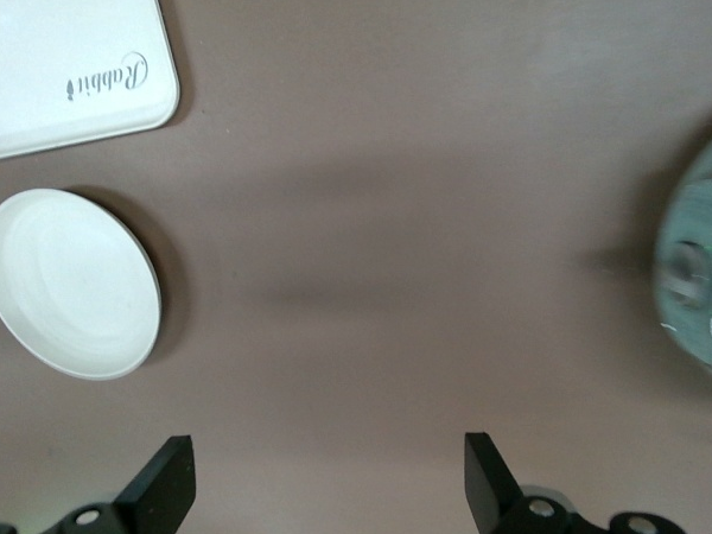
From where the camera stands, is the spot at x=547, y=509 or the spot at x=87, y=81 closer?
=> The spot at x=547, y=509
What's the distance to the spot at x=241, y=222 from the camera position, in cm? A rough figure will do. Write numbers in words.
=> Forty-one centimetres
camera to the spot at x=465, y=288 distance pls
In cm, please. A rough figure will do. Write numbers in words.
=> Thirty-nine centimetres
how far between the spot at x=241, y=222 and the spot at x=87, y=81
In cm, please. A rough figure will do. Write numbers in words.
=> Eighteen centimetres
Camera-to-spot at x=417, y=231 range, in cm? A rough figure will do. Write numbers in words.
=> Thirty-eight centimetres
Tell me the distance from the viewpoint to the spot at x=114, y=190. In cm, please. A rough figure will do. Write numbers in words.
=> Forty-three centimetres
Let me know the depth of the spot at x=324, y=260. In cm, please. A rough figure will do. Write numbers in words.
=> Forty-one centimetres
